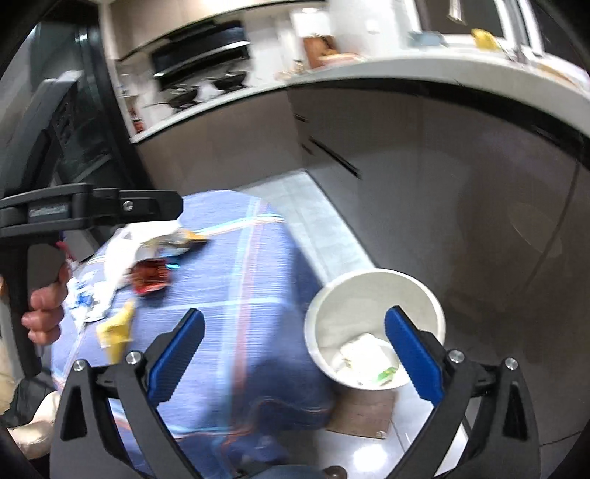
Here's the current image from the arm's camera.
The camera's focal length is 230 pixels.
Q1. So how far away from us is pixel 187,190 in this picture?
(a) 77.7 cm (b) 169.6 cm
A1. b

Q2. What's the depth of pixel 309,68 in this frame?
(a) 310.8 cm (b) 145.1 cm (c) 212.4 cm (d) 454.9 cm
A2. b

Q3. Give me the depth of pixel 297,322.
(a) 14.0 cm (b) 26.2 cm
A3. b

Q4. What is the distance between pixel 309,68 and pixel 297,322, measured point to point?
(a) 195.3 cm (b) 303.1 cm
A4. a

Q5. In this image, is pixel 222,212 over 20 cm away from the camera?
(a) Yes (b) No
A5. a

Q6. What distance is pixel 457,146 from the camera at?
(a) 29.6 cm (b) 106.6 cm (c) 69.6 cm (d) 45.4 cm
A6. a

